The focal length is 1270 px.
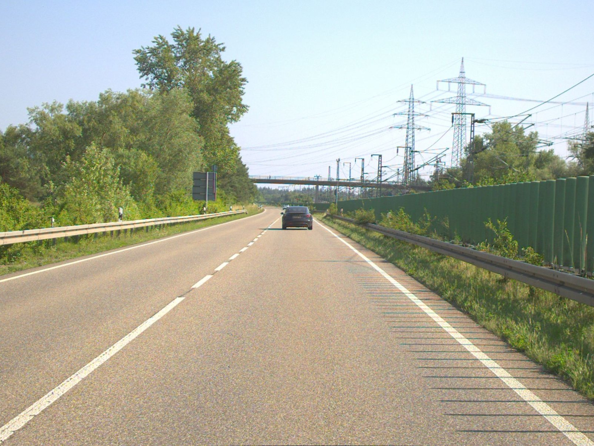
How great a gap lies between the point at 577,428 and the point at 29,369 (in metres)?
5.12

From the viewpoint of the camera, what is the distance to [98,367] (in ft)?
37.9

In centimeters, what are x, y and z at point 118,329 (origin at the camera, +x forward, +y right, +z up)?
(1504, -210, -125)

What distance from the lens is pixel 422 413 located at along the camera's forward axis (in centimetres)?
913

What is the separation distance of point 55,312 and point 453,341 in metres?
5.86

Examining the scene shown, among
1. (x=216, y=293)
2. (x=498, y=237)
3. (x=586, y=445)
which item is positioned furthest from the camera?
(x=498, y=237)

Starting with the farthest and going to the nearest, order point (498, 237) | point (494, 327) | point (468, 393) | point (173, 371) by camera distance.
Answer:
point (498, 237), point (494, 327), point (173, 371), point (468, 393)

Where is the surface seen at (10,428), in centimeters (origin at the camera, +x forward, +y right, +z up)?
(836, -187, -133)

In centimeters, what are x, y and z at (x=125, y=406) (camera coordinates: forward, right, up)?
(954, -128, -136)

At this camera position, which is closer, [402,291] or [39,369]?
[39,369]

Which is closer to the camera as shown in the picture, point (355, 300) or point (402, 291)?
point (355, 300)

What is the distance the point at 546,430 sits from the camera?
860 centimetres

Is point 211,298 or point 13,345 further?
point 211,298

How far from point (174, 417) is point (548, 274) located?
9603 mm

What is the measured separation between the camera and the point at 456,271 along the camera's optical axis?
25.9 meters

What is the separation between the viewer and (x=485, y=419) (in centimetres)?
900

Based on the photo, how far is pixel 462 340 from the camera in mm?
14400

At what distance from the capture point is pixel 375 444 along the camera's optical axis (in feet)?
26.4

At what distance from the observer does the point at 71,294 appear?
20.8m

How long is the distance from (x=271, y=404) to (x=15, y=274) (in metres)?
17.6

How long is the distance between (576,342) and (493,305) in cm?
474

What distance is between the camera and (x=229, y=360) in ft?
40.2

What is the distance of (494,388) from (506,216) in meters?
13.4
